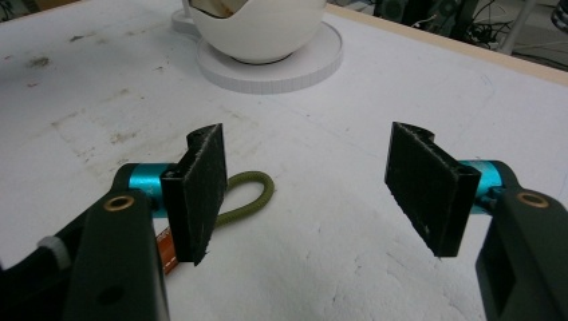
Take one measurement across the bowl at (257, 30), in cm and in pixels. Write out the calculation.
True size ≈ 10.8 cm
Edge pixels: (201, 32), (315, 32)
Size in the image = 315 - 201 = 114 px
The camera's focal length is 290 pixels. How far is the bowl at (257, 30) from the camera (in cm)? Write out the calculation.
Distance = focal length · true size / size in the image = 290 · 10.8 / 114 = 27.5 cm
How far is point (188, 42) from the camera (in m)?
0.375
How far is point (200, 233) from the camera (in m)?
0.085
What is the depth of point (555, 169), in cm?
21.0
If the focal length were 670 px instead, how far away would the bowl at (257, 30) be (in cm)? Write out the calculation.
Distance = focal length · true size / size in the image = 670 · 10.8 / 114 = 63.5 cm
